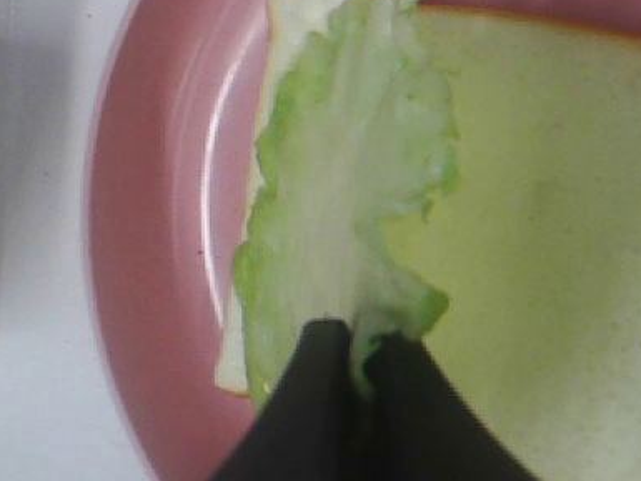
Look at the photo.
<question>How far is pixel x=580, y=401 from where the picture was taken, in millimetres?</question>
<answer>Around 168 millimeters</answer>
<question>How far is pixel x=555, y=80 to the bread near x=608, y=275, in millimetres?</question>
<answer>Around 40 millimeters</answer>
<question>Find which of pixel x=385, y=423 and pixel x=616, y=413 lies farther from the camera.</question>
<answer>Pixel x=616, y=413</answer>
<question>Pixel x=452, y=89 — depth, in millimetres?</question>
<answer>Around 175 millimeters</answer>
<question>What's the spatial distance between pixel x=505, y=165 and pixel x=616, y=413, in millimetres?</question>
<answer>Around 53 millimeters</answer>
